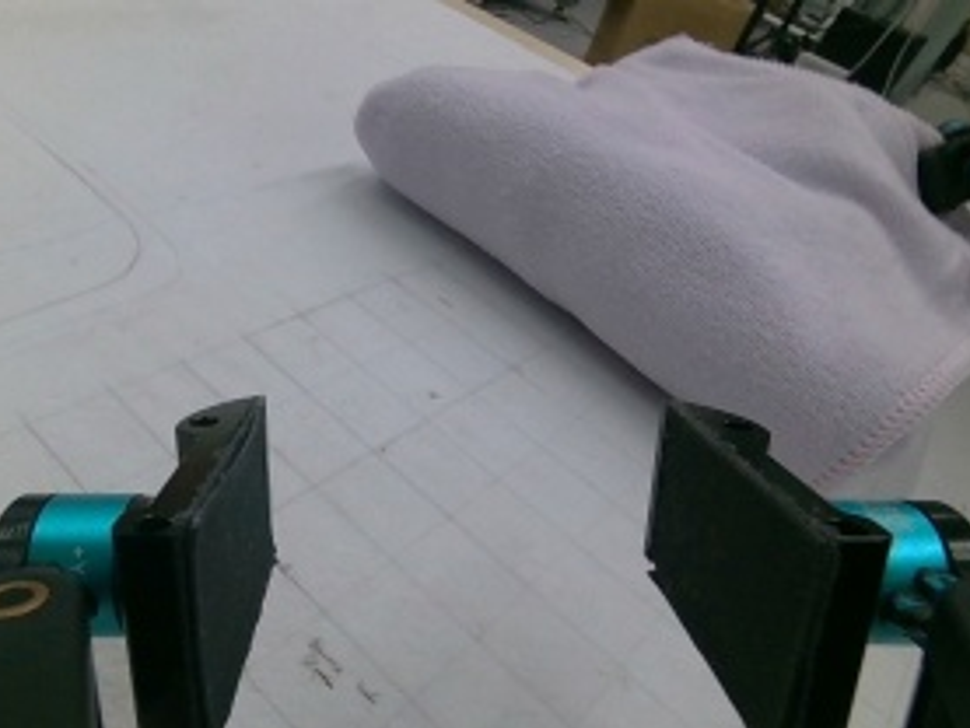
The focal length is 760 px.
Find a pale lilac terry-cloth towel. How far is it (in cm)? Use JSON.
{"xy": [684, 187], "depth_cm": 21.4}
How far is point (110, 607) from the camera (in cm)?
7.6
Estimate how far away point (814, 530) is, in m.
0.071
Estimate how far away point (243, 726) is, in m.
0.126
